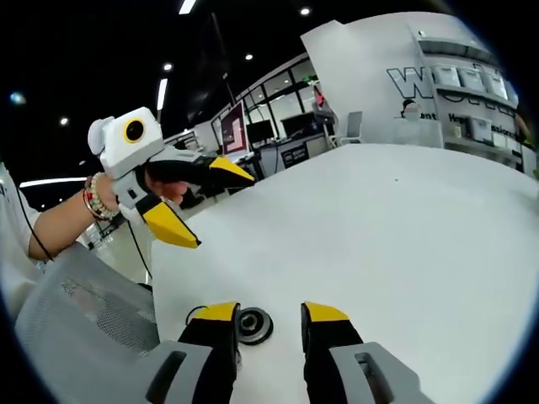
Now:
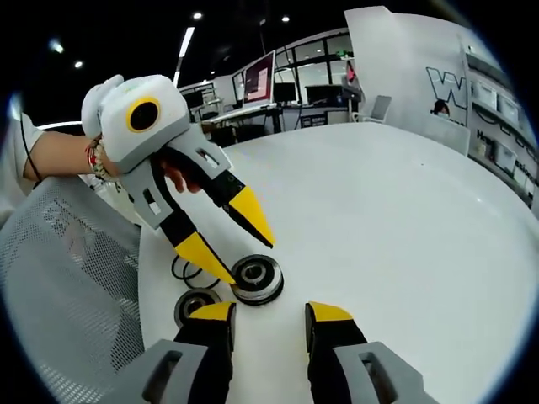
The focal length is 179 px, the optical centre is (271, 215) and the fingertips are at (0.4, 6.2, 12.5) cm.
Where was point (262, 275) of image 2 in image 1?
[255, 323]
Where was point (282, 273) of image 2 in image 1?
[271, 318]
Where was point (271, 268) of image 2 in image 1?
[261, 317]
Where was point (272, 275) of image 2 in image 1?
[262, 321]
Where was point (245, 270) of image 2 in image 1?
[242, 320]
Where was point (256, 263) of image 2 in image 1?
[249, 314]
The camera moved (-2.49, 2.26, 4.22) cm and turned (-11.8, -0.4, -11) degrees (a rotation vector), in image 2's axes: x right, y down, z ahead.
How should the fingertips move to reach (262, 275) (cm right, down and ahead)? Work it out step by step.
Same point in image 1: (255, 323)
Lens distortion: too large to triangulate
Depth by eye ≈ 13.2 cm
Right of the camera ≈ -0.7 cm
Down from the camera ≈ 4.7 cm
From the fingertips = (right, down, depth) − fingertips = (-0.7, 4.7, 13.2) − (0.4, 6.2, 12.5) = (-1.1, -1.5, 0.7) cm
Is that point where the fingertips would close? maybe
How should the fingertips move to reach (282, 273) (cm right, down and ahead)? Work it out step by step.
Same point in image 1: (271, 318)
Lens distortion: too large to triangulate
Depth by eye ≈ 14.3 cm
Right of the camera ≈ 1.0 cm
Down from the camera ≈ 4.9 cm
From the fingertips = (right, down, depth) − fingertips = (1.0, 4.9, 14.3) − (0.4, 6.2, 12.5) = (0.6, -1.3, 1.8) cm
Is that point where the fingertips would close? no
